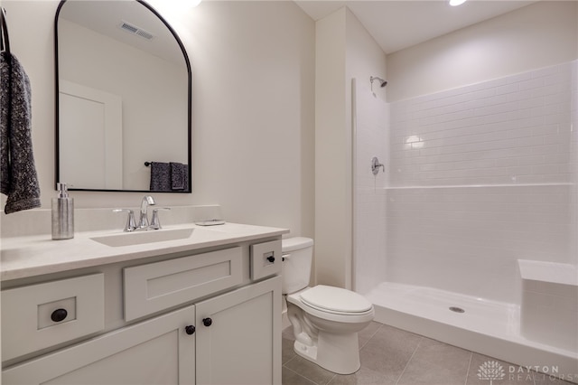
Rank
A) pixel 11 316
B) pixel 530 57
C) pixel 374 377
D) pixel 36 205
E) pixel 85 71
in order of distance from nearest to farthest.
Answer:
1. pixel 11 316
2. pixel 36 205
3. pixel 85 71
4. pixel 374 377
5. pixel 530 57

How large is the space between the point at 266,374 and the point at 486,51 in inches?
120

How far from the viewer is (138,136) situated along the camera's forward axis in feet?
4.23

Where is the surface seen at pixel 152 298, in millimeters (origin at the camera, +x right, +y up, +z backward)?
(-388, -301, -768)

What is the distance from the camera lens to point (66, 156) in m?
1.07

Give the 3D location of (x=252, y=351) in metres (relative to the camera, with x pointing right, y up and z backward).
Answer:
(-0.14, -0.62, -1.06)

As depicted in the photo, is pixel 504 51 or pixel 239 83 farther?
pixel 504 51

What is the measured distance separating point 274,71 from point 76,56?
120 centimetres

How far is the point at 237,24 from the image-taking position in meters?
1.73

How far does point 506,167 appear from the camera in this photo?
2322 mm

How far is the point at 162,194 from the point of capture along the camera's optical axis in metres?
1.36

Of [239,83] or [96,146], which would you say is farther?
[239,83]

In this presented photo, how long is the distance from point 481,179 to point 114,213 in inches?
110

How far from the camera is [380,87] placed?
2.82 meters

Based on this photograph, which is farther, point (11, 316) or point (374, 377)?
point (374, 377)

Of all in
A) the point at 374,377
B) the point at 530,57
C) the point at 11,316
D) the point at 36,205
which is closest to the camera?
the point at 11,316

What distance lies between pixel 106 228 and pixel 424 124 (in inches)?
110

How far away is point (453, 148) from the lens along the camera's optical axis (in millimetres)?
2566

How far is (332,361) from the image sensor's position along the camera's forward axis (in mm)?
1603

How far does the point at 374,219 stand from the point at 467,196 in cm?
84

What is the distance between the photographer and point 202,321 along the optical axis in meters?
0.89

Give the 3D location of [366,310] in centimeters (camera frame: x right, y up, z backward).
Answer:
(43, -66, -151)

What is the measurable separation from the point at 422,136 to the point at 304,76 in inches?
54.1
